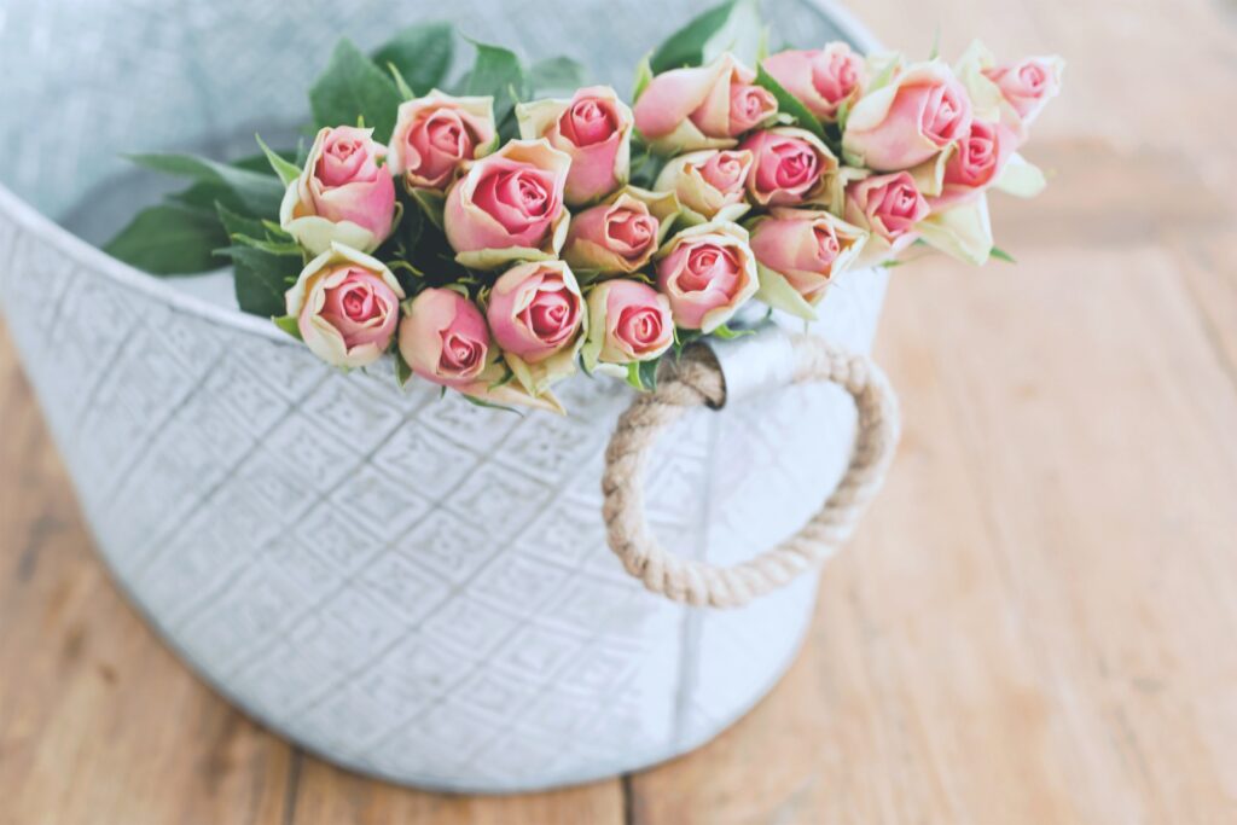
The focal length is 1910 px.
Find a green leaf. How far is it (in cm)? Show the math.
Position in the image: (220, 175)
Edge pixels: (131, 155), (282, 198)
Apparent span = sqrt((282 - 131)^2 + (198 - 155)^2) = 157 px
Actual span: about 6.1 cm
Depth = focal length * actual span / apparent span = 1910 * 6.1 / 157 = 74.2 cm
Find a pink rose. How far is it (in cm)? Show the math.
Position in the image: (702, 106)
Edge pixels: (636, 121), (768, 92)
Apparent span = sqrt((768 - 636)^2 + (121 - 92)^2) = 135 px
Actual span: about 4.6 cm
Depth = focal length * actual span / apparent span = 1910 * 4.6 / 135 = 65.1 cm
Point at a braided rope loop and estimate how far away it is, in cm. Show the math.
Position in the image: (787, 553)
Edge pixels: (611, 546), (895, 400)
Apparent span = sqrt((895 - 611)^2 + (546 - 400)^2) = 319 px
Actual span: about 11.7 cm
Depth = focal length * actual span / apparent span = 1910 * 11.7 / 319 = 70.1 cm
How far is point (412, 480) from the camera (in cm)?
70.2
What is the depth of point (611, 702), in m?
0.809
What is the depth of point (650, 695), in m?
0.819
